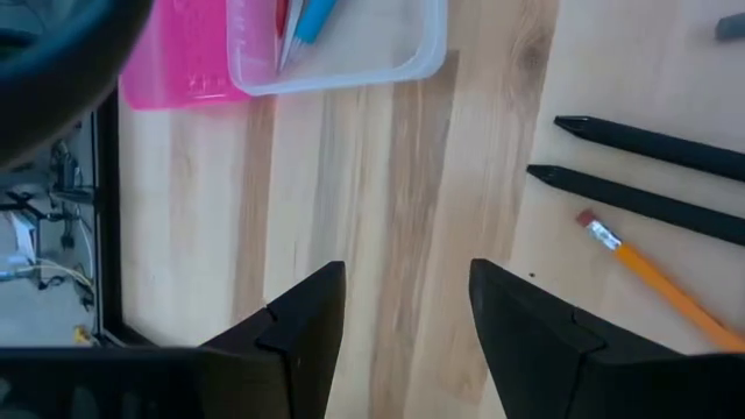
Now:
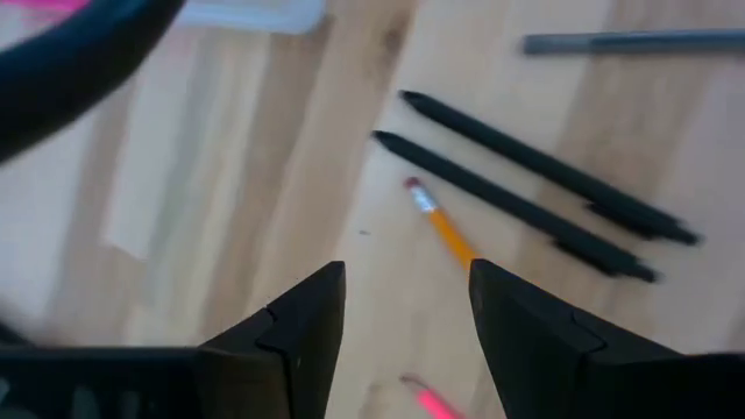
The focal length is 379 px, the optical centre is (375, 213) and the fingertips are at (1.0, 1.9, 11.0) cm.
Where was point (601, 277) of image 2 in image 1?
out of view
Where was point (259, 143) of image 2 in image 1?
[397, 194]
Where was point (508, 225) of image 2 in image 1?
[716, 252]
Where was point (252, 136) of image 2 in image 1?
[389, 188]
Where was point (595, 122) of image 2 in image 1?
out of view
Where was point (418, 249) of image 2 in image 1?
[603, 290]
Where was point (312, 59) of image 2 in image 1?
[442, 101]
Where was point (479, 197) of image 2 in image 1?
[671, 224]
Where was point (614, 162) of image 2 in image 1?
out of view
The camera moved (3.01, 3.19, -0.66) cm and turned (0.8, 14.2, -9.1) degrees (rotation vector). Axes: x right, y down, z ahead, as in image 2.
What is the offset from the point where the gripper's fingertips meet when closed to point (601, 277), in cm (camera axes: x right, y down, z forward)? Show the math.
Match in image 1: out of view, so can't triangulate
Estimated depth ≈ 17.1 cm
Right of the camera = (x - centre x) × depth / focal length = (601 - 375) × 17.1 / 379 = 10.2 cm
Down from the camera = (y - centre y) × depth / focal length = (277 - 213) × 17.1 / 379 = 2.9 cm
Offset = (right, down, depth) - fingertips = (10.2, 2.9, 17.1) - (1.0, 1.9, 11.0) = (9.2, 1.0, 6.1) cm
Would closing now pinch that exact spot? no
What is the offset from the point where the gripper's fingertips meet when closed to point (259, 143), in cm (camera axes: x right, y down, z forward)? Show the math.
Match in image 1: (397, 194)
Lens distortion: small
With the camera's turn undone = (397, 194) rotated by (-0.8, -14.2, 9.1) degrees = (305, 195)
Disparity in y = 195 - 143 = 52 px
Pixels from centre = 195 - 213 = -18 px
Depth = (focal length × move down - pixels from centre × move ahead) / disparity = (379 × 3.19 - (-18) × (-0.66)) / 52 = (1209.01 - 11.88) / 52 = 1197.13 / 52 = 23.0 cm
Right of the camera = (x - centre x) × depth / focal length = (259 - 375) × 23.0 / 379 = -7.0 cm
Down from the camera = (y - centre y) × depth / focal length = (143 - 213) × 23.0 / 379 = -4.2 cm
Offset = (right, down, depth) - fingertips = (-7.0, -4.2, 23.0) - (1.0, 1.9, 11.0) = (-8.0, -6.1, 12.0) cm
Would closing now pinch that exact spot? no
